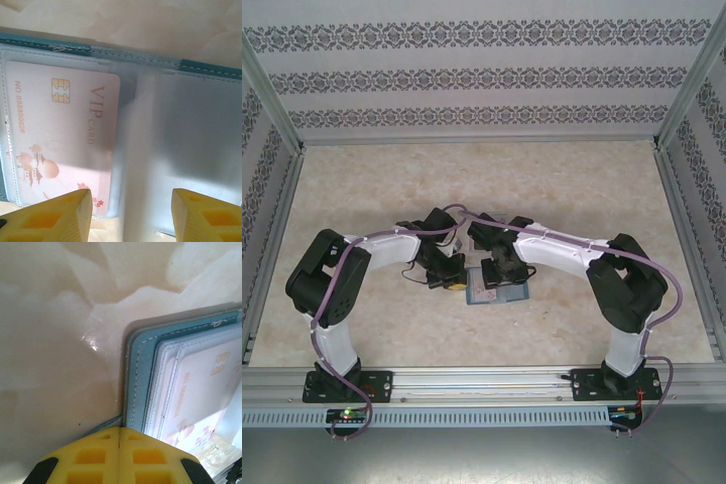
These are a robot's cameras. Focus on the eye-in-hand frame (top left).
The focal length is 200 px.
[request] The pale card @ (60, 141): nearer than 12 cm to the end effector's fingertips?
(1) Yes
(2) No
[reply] 1
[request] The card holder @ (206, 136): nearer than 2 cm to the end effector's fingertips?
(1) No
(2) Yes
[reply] 1
